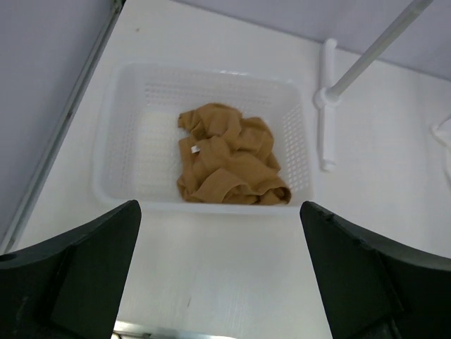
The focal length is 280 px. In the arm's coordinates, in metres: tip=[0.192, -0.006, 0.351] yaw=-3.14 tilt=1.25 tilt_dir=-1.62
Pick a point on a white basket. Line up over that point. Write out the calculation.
White basket: at (137, 157)
Spot straight below the gripper: (187, 257)
Offset right in the picture ≈ -0.104 m
Offset up in the picture ≈ 0.174 m
Picture right, in the arm's axes = (cos(yaw), sin(yaw)) = (cos(-3.14), sin(-3.14)) = (-1.000, -0.002)
Picture up, in the arm's axes = (-sin(yaw), cos(yaw)) = (0.002, -1.000)
Move = offset right · picture right + offset up · picture up = -0.104 · (-1.000, -0.002) + 0.174 · (0.002, -1.000) = (0.104, -0.174) m
Goal = tip + move = (0.192, -0.006) + (0.104, -0.174) = (0.296, -0.180) m
Length of the move = √(0.104² + (-0.174)²) = 0.203 m
Lined up before moving (within 0.02 m)? 0.203 ≥ 0.02, so no
